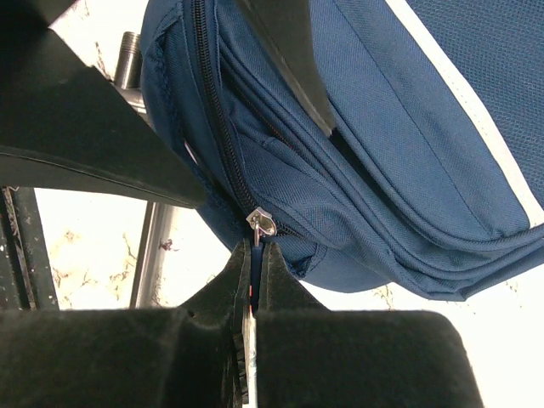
Which one's further back, the surface at (17, 111) or the surface at (180, 92)?
the surface at (180, 92)

whats closer to the camera the surface at (429, 244) or the surface at (35, 65)
the surface at (35, 65)

Estimate the camera's range to the surface at (338, 205). Say it as you would aloud.
fifteen centimetres

Find the distance between the surface at (260, 64) and the camera. Say it as you would aloud.
fourteen centimetres

camera to the surface at (2, 268) distance pls
Say it as you would aloud.
twenty-six centimetres

Let me check the distance from the surface at (180, 92) to the surface at (429, 244). Say it as you would aloud.
fourteen centimetres

